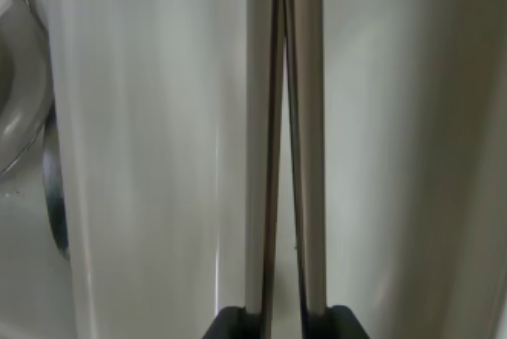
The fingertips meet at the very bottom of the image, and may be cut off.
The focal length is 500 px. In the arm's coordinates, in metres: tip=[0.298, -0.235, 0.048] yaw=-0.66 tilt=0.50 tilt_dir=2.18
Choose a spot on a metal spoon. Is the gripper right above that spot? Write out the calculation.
Metal spoon: pixel (2, 102)
Spot straight below the gripper: (375, 225)
Error right in the image ≈ -0.133 m
Error up in the image ≈ 0.025 m
Image right, in the arm's axes = (cos(yaw), sin(yaw)) = (cos(-0.66), sin(-0.66)) = (0.790, -0.613)
Image up, in the arm's axes = (-sin(yaw), cos(yaw)) = (0.613, 0.790)
Move = error right * image right + error up * image up = -0.133 * (0.790, -0.613) + 0.025 * (0.613, 0.790) = (-0.090, 0.101) m
Goal = tip + move = (0.298, -0.235) + (-0.090, 0.101) = (0.208, -0.134) m
Length of the move = sqrt((-0.090)^2 + 0.101^2) = 0.135 m
Lined up (within 0.02 m)? 0.135 >= 0.02, so no
